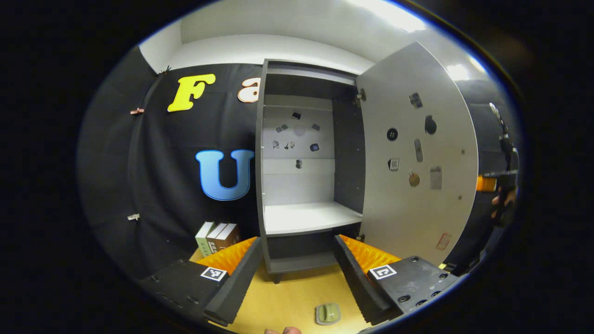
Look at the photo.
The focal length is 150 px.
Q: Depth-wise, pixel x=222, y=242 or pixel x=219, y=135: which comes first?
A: Pixel x=222, y=242.
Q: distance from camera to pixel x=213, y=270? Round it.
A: Approximately 7 centimetres.
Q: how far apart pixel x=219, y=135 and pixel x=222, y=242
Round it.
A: Approximately 62 centimetres.
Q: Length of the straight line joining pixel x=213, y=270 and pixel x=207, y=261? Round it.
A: Approximately 2 centimetres.
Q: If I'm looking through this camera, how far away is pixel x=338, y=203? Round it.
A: Approximately 69 centimetres.
